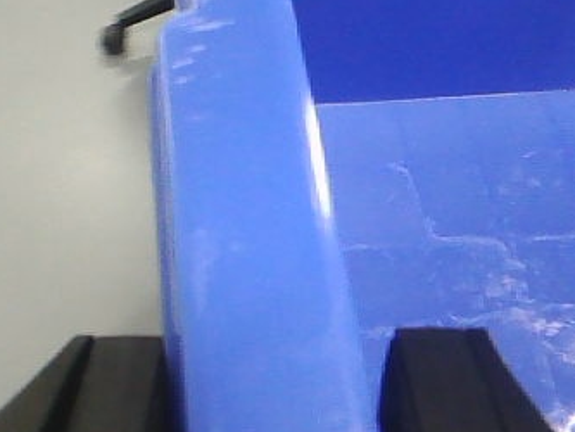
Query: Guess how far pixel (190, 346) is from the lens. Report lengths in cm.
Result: It's roughly 10.6 cm from the lens.
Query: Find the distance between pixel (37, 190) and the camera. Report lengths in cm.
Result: 113.1 cm.
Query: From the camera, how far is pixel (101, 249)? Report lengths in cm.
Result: I'd say 144.0 cm.
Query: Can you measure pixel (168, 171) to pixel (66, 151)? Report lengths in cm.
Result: They're about 143.2 cm apart.
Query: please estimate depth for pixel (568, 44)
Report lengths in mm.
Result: Pixel (568, 44) sits about 301 mm away.
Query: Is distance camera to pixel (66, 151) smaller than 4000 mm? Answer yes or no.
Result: Yes
